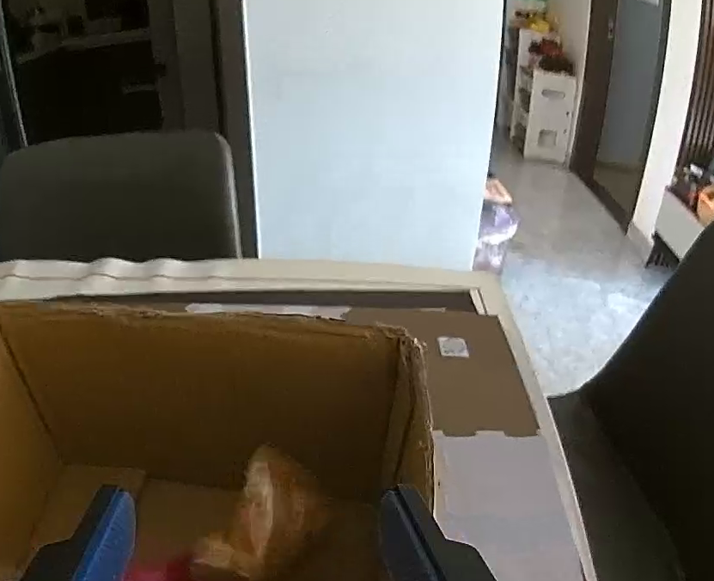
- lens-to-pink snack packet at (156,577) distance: 244 mm
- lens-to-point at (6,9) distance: 1141 mm
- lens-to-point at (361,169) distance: 1325 mm
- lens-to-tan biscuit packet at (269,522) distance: 261 mm
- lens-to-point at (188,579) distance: 251 mm
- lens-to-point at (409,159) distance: 1313 mm
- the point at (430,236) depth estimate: 1435 mm
